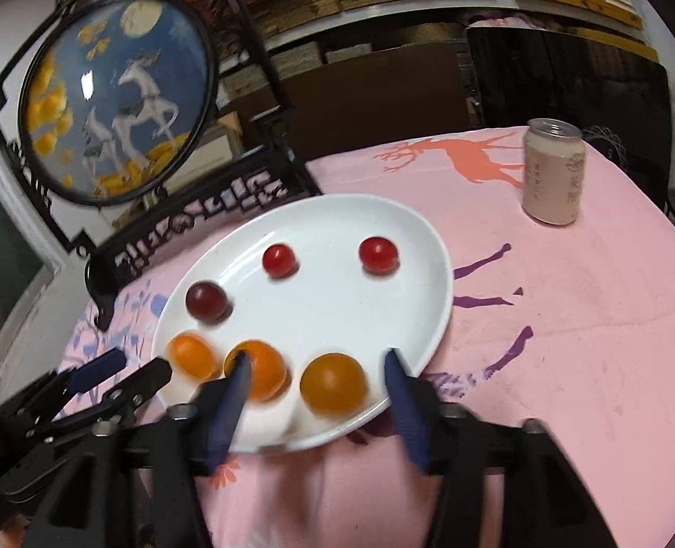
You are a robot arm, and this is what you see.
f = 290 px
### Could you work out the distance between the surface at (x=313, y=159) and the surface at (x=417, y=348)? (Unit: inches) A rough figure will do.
Approximately 39 in.

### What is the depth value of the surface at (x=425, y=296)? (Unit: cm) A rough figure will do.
19 cm, roughly.

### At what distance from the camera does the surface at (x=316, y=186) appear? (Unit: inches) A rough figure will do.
Close to 13 in.

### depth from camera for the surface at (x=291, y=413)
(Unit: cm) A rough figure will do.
Depth: 17 cm.

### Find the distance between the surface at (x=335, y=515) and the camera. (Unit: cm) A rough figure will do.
It's roughly 12 cm from the lens.

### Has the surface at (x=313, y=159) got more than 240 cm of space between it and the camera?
Nope.

